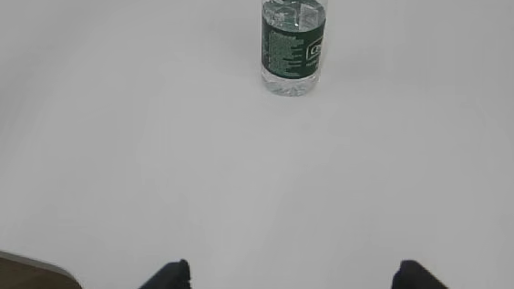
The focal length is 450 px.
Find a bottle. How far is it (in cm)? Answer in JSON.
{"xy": [293, 46], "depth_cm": 41.8}
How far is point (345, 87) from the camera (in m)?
0.485
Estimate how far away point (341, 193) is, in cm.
40.4
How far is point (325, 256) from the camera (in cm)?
36.6
